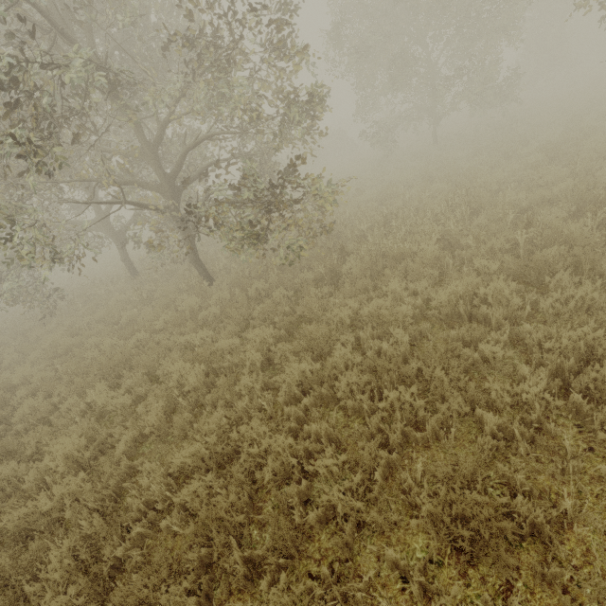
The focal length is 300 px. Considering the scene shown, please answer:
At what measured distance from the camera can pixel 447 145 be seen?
16297 millimetres

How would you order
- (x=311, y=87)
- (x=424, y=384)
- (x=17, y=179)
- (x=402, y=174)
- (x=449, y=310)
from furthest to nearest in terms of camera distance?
(x=402, y=174) → (x=17, y=179) → (x=311, y=87) → (x=449, y=310) → (x=424, y=384)

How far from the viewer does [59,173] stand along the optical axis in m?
8.71

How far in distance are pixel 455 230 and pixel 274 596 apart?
749 centimetres

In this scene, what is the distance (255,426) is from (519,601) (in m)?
2.98

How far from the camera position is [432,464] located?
3.51 meters

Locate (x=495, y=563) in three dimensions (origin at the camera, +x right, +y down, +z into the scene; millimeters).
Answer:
(1693, 2292, 2662)

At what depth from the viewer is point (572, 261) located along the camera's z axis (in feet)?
16.4

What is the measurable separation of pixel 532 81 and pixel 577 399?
32.0 meters

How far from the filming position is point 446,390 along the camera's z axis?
4.01 m

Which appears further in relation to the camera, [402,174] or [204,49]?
[402,174]

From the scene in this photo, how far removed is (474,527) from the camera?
2506 mm

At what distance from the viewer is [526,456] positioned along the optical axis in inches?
129

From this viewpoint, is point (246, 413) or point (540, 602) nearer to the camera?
point (540, 602)

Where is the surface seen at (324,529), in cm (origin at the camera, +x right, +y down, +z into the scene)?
(23, 249, 332)

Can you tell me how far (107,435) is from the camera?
18.6ft

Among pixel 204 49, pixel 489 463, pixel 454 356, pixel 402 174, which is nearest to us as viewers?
pixel 489 463

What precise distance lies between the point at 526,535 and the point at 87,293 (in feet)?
59.2

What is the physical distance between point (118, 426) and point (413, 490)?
16.7 feet

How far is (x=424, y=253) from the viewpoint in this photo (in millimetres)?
6465

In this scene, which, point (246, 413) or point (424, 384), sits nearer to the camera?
point (424, 384)

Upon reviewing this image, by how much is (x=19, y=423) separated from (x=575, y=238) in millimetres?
11885

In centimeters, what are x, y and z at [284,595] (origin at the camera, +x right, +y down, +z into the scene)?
(-16, 246, 255)
